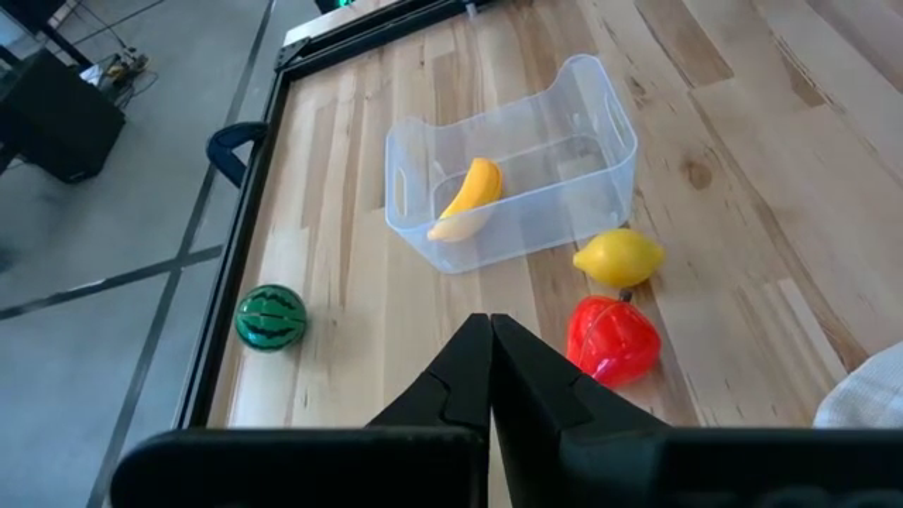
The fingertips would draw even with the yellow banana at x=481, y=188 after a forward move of 31.0 centimetres.
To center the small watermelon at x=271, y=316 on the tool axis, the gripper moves 17.3 centimetres left and 13.0 centimetres down.
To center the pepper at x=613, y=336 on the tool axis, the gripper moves 9.1 centimetres right and 9.1 centimetres down.
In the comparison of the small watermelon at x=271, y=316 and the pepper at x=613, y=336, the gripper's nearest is the pepper.
